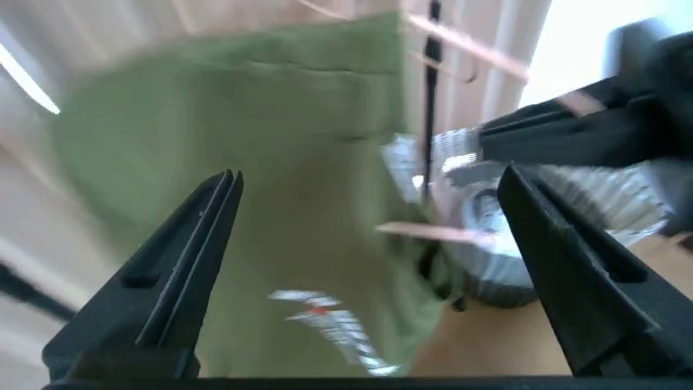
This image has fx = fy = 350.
<question>How much distance separates the camera from pixel (587,24)?</question>
<answer>1179 millimeters.</answer>
<question>So how far away from us is pixel (426,360) in this picture?</question>
<answer>1056 millimeters.</answer>
<question>What is the depth separation between pixel (75,35) and pixel (480,76), the farther of the two?</question>
<answer>638 millimeters.</answer>
